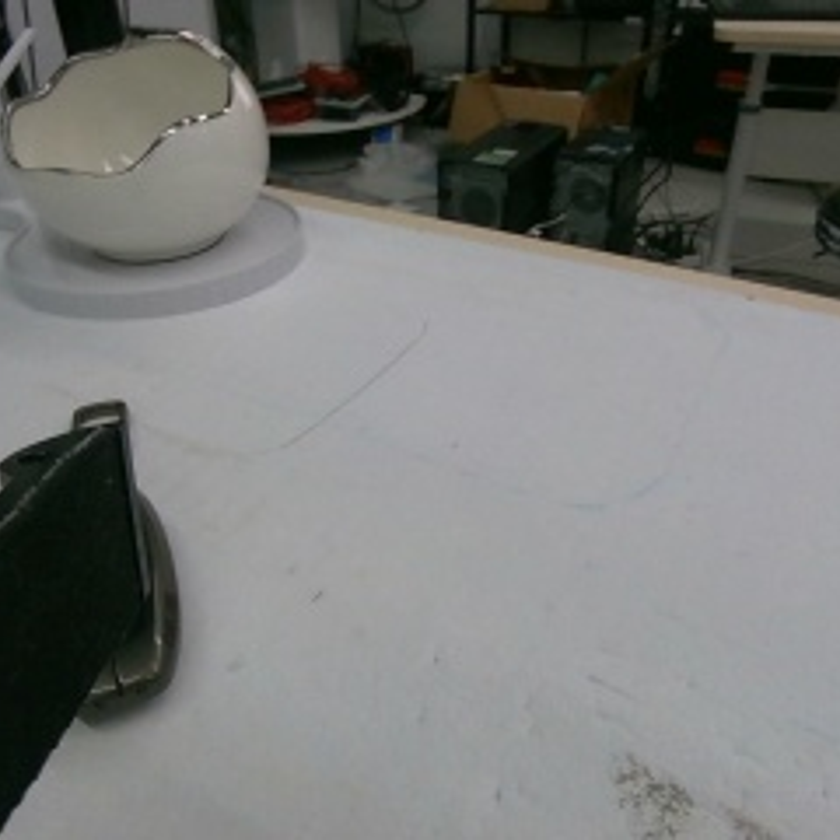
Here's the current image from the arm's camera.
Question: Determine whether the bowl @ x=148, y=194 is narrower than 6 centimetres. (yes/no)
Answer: no

